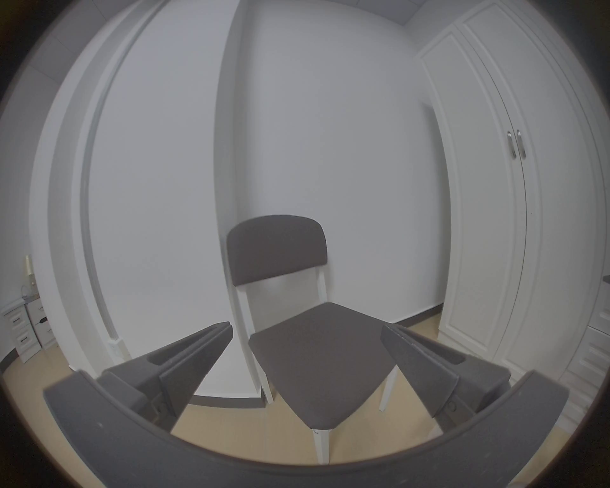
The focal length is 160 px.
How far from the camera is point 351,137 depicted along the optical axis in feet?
2.45

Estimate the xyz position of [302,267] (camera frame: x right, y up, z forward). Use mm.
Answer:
(-7, -82, 599)

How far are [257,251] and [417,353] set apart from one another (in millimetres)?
481

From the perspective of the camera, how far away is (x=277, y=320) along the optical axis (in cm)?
78.2

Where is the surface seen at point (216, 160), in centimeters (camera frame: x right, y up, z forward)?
(-27.0, 25.8, 43.1)

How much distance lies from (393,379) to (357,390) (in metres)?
0.32

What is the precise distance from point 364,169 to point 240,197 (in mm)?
630

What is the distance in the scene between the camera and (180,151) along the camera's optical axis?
383 millimetres

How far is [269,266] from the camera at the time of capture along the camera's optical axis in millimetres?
513

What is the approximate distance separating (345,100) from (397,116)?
1.182ft

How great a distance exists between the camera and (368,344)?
15.31 inches

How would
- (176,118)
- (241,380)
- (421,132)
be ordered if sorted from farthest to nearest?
(421,132), (241,380), (176,118)

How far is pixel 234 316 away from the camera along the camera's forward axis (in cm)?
48.3

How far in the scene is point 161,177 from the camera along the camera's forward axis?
0.38m

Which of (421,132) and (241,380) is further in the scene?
(421,132)

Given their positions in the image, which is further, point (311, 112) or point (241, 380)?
point (311, 112)

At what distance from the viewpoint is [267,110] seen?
658 millimetres

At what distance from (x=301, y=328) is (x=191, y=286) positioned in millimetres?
373

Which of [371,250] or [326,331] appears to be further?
[371,250]

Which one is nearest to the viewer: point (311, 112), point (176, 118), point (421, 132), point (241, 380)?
point (176, 118)

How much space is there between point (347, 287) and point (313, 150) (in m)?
0.71

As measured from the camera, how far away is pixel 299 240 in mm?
590

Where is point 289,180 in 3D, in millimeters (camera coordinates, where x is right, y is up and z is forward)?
(-70, 298, 727)
